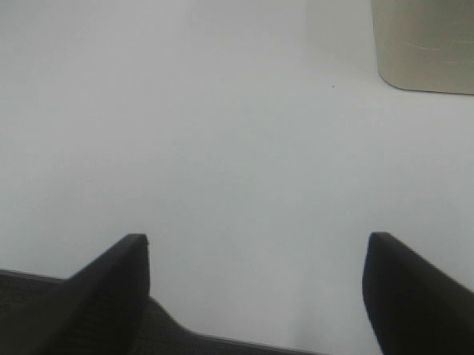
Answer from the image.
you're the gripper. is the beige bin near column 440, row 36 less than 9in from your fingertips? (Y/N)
N.
